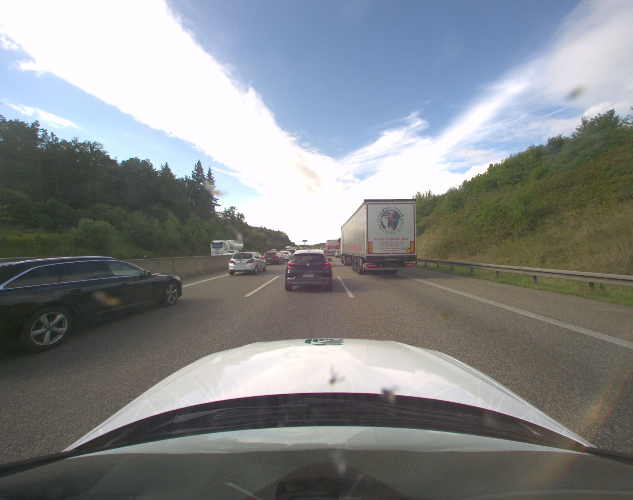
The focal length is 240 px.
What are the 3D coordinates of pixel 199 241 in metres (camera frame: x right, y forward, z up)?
(-30.83, 60.37, 1.75)

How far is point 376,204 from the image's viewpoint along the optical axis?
11809 mm

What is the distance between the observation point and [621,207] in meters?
13.4

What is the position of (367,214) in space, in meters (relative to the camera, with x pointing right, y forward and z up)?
(2.32, 11.77, 1.67)

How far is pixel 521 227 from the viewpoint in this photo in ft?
57.7

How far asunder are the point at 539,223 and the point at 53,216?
59.0m

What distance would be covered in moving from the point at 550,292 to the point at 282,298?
350 inches

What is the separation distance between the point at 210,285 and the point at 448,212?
36029mm

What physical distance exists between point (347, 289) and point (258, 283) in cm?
433

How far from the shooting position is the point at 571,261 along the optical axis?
1153 centimetres

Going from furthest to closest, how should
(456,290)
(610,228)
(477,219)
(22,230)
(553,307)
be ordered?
(22,230)
(477,219)
(610,228)
(456,290)
(553,307)

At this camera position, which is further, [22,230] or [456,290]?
[22,230]

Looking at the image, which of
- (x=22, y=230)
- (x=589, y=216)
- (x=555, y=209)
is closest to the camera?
(x=589, y=216)

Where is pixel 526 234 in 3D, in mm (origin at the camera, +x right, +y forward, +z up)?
(14864, 17109, 1026)

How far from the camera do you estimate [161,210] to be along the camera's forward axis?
7231 cm

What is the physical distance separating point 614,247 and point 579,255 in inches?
45.4

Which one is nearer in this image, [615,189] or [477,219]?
[615,189]

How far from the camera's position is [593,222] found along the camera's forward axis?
12.4 metres

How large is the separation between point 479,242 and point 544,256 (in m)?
6.07

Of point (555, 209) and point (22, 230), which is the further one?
point (22, 230)

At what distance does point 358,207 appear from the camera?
13.5 meters

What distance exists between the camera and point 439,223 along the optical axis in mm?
37123

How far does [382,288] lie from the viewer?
9.28 meters
